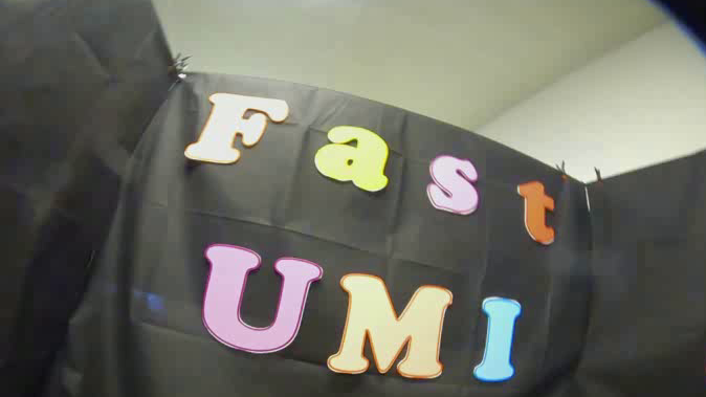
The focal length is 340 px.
### Roughly how far is the spot at pixel x=193, y=316 from the spot at pixel x=392, y=171 in the actual scene?
750 mm

### Camera-to-spot at pixel x=193, y=316 range?
703 mm

### Depth-wise, the spot at pixel x=204, y=34 or the spot at pixel x=86, y=362: which comes first?
the spot at pixel x=86, y=362

